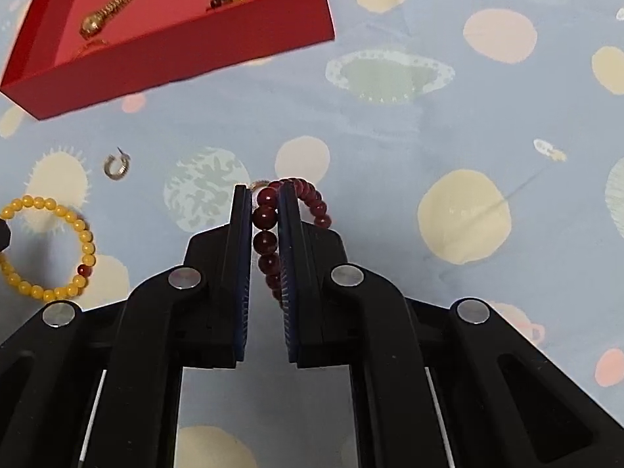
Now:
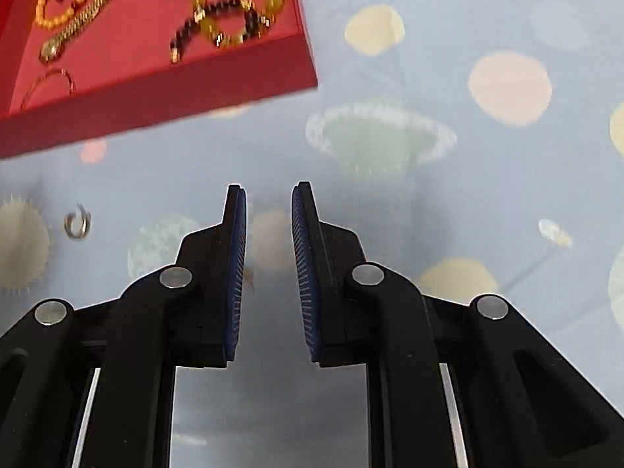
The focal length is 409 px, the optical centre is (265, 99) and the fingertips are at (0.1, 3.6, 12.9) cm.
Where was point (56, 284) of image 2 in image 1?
[92, 221]
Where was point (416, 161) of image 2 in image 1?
[420, 91]
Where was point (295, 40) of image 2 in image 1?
out of view
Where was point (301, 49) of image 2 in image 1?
out of view
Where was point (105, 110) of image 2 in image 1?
[145, 64]
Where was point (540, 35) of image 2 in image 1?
out of view
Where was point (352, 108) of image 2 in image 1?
[364, 53]
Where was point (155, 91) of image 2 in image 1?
[192, 43]
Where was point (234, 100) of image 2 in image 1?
[262, 53]
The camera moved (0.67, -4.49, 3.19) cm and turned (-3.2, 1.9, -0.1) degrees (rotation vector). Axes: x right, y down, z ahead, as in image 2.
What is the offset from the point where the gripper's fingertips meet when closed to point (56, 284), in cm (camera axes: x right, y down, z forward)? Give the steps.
In image 1: (92, 221)
Lens distortion: too large to triangulate
Estimated depth ≈ 19.8 cm
Right of the camera ≈ -12.3 cm
Down from the camera ≈ 10.9 cm
From the fingertips = (right, down, depth) - fingertips = (-12.3, 10.9, 19.8) - (0.1, 3.6, 12.9) = (-12.4, 7.3, 6.9) cm
Would closing now pinch that exact spot? no
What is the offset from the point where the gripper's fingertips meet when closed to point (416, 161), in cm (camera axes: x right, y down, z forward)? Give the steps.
In image 1: (420, 91)
Lens distortion: small
With the camera's turn undone = (420, 91) rotated by (3.2, -1.9, 0.1) degrees = (405, 69)
Disparity in y = 69 - 161 = -92 px
Pixels from centre = 69 - 99 = -30 px
Depth = (focal length · move down - pixels from centre · move ahead) / disparity = (409 · (-4.49) - (-30) · 3.19) / (-92) = (-1836.41 - (-95.7)) / (-92) = -1740.71 / (-92) = 18.9 cm
Right of the camera ≈ 7.4 cm
Down from the camera ≈ 3.1 cm
From the fingertips = (right, down, depth) - fingertips = (7.4, 3.1, 18.9) - (0.1, 3.6, 12.9) = (7.3, -0.5, 6.0) cm
Would closing now pinch that exact spot? no
